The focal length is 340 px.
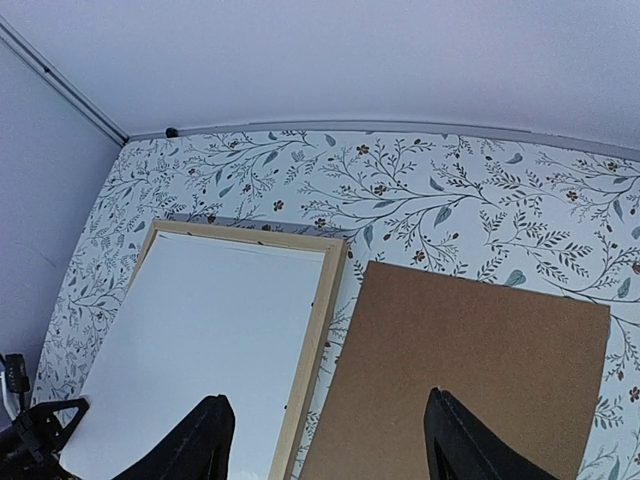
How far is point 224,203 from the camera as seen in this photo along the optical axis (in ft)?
1.720

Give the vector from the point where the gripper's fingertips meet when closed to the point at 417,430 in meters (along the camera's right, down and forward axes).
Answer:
(0.100, 0.151, 0.218)

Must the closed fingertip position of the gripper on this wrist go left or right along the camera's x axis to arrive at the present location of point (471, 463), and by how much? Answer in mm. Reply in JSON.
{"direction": "right", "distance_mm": 32}

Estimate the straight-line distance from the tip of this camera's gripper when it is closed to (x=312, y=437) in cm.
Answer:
30.5

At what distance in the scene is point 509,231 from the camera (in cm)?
36.6

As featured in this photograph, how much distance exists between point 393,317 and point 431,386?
0.293 ft

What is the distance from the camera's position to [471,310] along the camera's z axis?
0.346 m

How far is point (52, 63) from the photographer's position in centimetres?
51.2

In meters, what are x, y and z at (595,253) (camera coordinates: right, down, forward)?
(0.328, 0.018, 0.317)

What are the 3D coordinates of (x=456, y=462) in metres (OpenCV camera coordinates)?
(0.034, 0.057, 0.069)

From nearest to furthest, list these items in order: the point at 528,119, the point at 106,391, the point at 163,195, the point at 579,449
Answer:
the point at 579,449, the point at 528,119, the point at 106,391, the point at 163,195

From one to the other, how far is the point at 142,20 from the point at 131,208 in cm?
36.0

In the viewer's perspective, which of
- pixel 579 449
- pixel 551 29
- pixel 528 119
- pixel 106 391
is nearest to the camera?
pixel 579 449

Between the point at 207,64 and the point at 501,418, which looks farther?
the point at 207,64

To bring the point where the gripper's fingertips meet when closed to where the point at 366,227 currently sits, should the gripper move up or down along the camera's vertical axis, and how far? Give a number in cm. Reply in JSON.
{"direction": "up", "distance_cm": 6.6}

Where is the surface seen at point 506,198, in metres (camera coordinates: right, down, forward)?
(0.232, -0.050, 0.383)

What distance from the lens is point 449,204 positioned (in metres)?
0.406

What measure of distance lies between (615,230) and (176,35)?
0.668 m

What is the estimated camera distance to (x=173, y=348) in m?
0.425

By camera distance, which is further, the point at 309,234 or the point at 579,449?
the point at 309,234

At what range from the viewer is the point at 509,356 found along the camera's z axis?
0.312 m

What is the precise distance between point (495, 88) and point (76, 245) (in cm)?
90.7

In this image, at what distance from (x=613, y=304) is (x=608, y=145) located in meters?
0.233

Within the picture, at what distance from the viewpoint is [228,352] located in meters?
0.405

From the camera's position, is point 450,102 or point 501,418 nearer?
point 501,418

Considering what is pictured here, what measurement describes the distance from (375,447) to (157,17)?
0.632 metres

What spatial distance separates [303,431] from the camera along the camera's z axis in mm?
348
